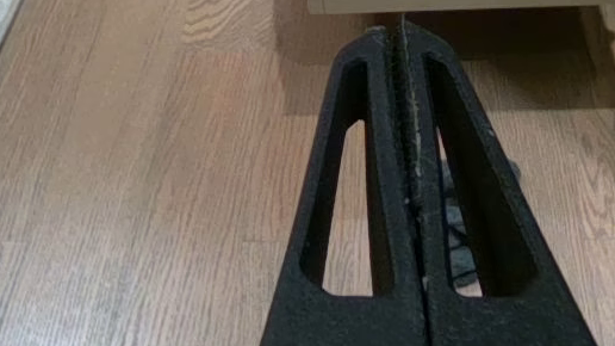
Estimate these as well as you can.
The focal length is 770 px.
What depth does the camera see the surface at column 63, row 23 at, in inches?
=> Approximately 44.5 inches
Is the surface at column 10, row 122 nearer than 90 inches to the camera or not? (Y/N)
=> Y
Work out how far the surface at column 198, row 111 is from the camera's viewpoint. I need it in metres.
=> Approximately 1.006 metres
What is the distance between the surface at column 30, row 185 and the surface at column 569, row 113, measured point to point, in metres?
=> Approximately 0.680 metres
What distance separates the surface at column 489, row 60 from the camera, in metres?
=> Approximately 1.011 metres
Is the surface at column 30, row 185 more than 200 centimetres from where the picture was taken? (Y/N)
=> N
